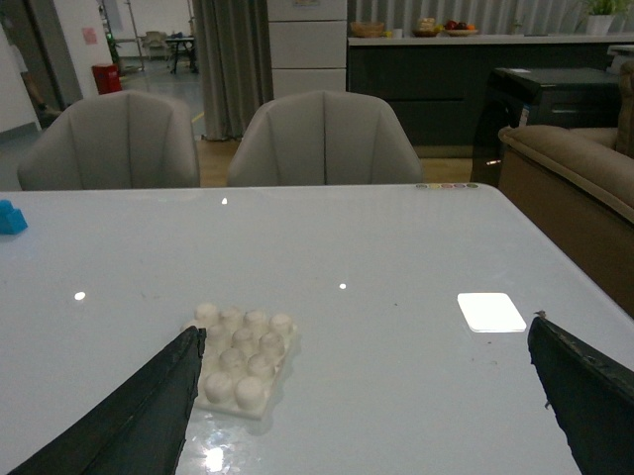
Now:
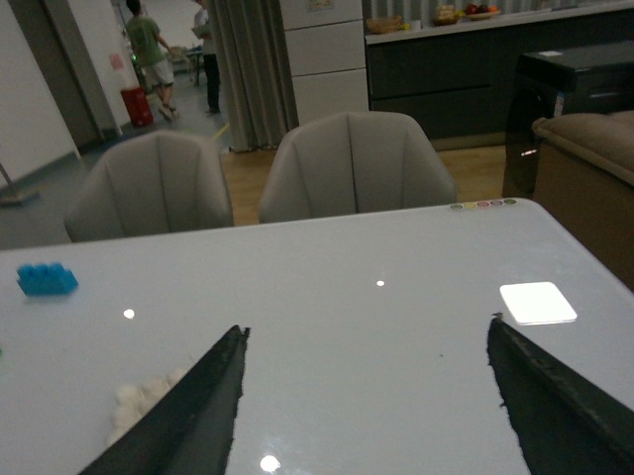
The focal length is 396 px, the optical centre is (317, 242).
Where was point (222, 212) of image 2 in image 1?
[189, 175]
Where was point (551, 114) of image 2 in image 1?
[516, 124]
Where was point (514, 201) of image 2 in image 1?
[476, 185]
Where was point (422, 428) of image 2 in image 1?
[373, 367]
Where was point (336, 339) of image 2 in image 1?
[294, 289]
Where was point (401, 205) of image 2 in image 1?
[369, 184]
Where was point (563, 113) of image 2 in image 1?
[527, 124]
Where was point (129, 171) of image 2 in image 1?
[94, 126]
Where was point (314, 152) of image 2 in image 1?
[288, 124]
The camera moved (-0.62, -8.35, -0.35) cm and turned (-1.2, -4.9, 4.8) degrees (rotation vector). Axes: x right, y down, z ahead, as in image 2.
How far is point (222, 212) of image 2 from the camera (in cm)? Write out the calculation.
Match in image 1: (189, 175)
Lens distortion: small
Without the rotation = (189, 175) rotated by (1.2, 4.9, -4.8) degrees = (220, 177)
Parallax in y = 177 - 212 = -35 px
Pixels from centre = 177 - 242 = -65 px
Depth = (focal length · move down - pixels from centre · move ahead) / parallax = (396 · (-8.35) - (-65) · (-0.35)) / (-35) = (-3306.6 - 22.75) / (-35) = -3329.35 / (-35) = 95.1 cm
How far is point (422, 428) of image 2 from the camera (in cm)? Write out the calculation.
Match in image 1: (373, 367)
Lens distortion: small
Without the rotation = (373, 367) rotated by (1.2, 4.9, -4.8) degrees = (418, 353)
Parallax in y = 353 - 428 = -75 px
Pixels from centre = 353 - 242 = 111 px
Depth = (focal length · move down - pixels from centre · move ahead) / parallax = (396 · (-8.35) - 111 · (-0.35)) / (-75) = (-3306.6 - (-38.85)) / (-75) = -3267.75 / (-75) = 43.6 cm
